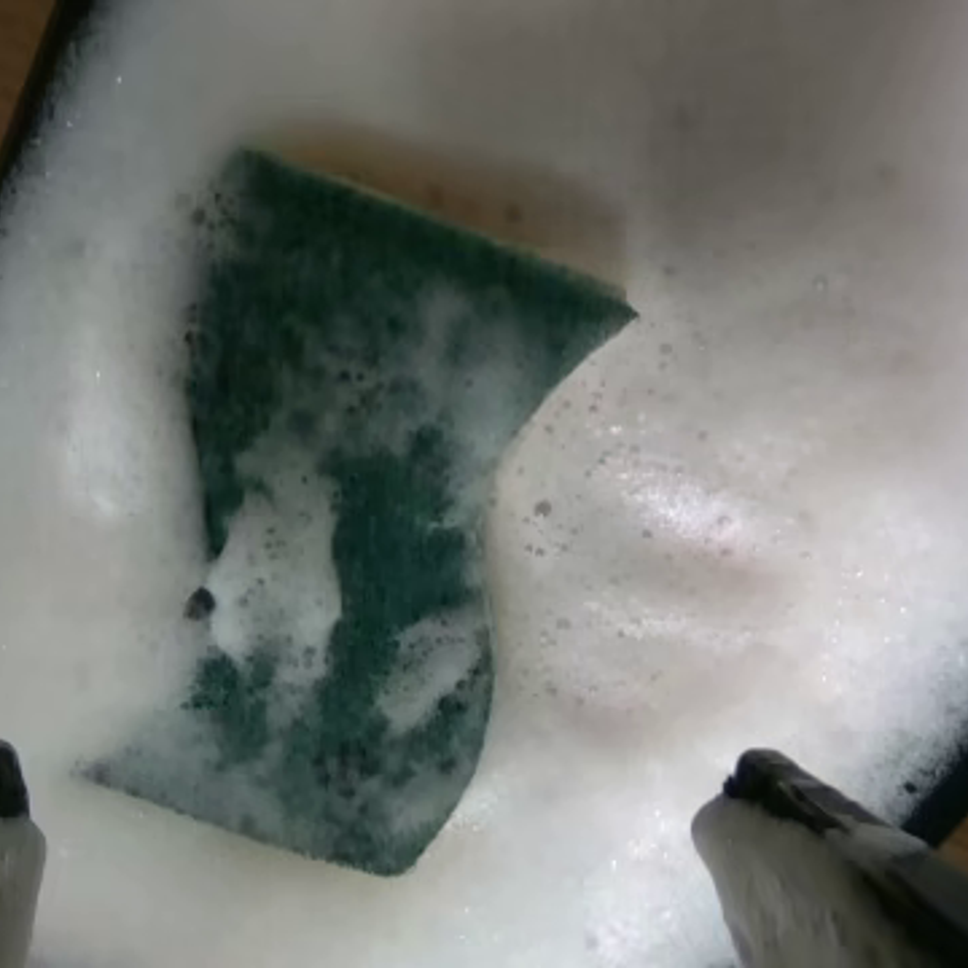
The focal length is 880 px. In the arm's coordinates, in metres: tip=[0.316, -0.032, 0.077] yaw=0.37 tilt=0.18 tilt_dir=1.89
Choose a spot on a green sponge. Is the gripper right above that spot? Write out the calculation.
Green sponge: at (356, 512)
Where the gripper would land: (367, 578)
Gap right in the picture ≈ -0.002 m
Gap up in the picture ≈ 0.011 m
Picture right, in the arm's axes = (cos(yaw), sin(yaw)) = (cos(0.37), sin(0.37)) = (0.932, 0.362)
Picture up, in the arm's axes = (-sin(yaw), cos(yaw)) = (-0.362, 0.932)
Move = gap right × picture right + gap up × picture up = -0.002 × (0.932, 0.362) + 0.011 × (-0.362, 0.932) = (-0.006, 0.010) m
Target = tip + move = (0.316, -0.032) + (-0.006, 0.010) = (0.310, -0.022) m
Distance to move = √((-0.006)² + 0.010²) = 0.012 m
Lined up (within 0.02 m)? 0.012 < 0.02, so yes
